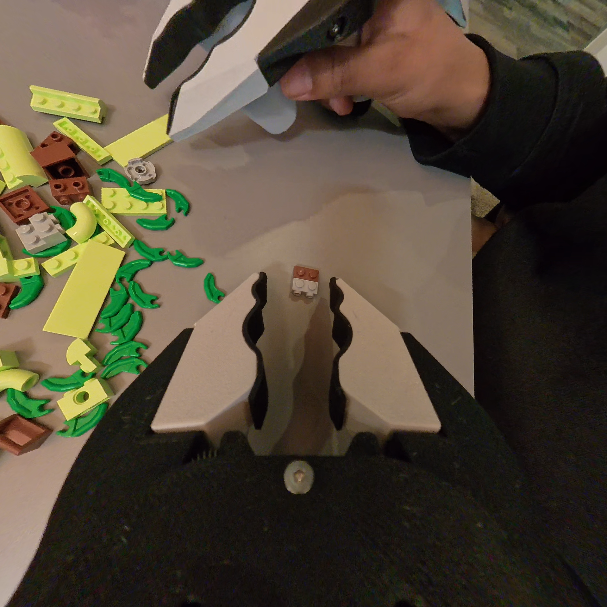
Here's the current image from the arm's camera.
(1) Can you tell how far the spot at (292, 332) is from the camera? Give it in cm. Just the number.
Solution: 15.3
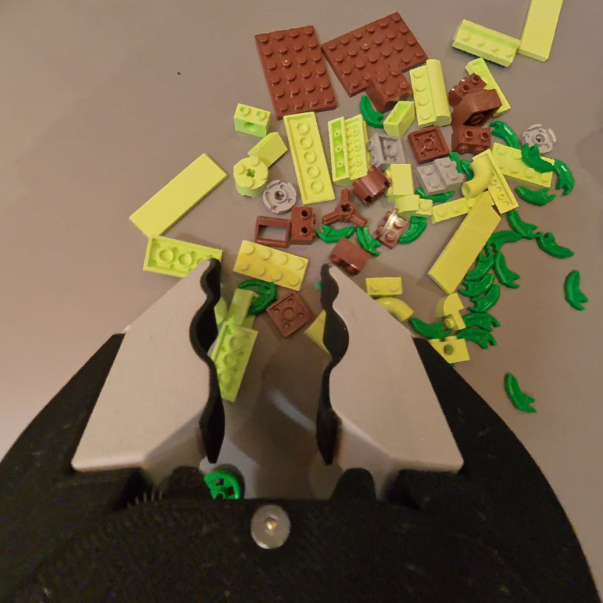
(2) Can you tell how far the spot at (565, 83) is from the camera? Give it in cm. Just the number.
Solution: 19.3
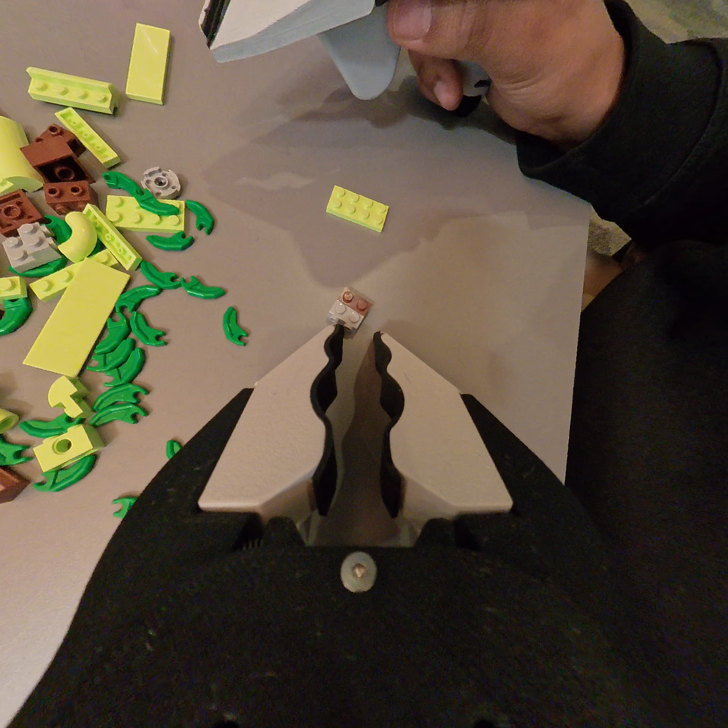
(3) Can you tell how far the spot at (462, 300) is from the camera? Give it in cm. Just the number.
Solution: 17.4
